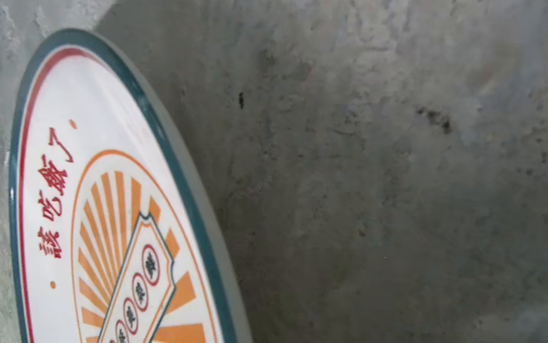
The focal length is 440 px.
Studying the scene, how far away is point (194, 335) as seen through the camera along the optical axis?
126 mm

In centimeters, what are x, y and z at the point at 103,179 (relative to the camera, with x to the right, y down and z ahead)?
(-6.3, 0.4, 15.9)

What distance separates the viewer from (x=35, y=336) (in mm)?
204

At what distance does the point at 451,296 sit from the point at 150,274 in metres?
0.095

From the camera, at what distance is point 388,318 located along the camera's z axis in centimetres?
11.0

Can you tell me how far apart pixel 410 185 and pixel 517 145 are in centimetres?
2.4

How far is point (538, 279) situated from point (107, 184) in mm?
135

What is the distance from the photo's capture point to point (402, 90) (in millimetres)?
106

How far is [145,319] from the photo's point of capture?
0.151m

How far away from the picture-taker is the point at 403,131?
106 mm

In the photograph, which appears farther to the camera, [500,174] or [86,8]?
[86,8]

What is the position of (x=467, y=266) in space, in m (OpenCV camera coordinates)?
(0.044, 0.020, 0.098)

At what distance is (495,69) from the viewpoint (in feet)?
0.309

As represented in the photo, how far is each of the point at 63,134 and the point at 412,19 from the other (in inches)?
5.03

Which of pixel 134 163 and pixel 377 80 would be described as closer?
pixel 377 80

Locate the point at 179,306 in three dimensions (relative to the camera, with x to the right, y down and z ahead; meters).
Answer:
(-0.029, 0.040, 0.133)

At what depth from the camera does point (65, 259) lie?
188 mm

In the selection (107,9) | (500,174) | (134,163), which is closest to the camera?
(500,174)

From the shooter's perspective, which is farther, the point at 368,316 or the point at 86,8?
the point at 86,8

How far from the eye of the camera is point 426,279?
104 mm

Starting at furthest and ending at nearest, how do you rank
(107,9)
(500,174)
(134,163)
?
(107,9)
(134,163)
(500,174)

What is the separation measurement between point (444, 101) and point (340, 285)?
0.051 metres
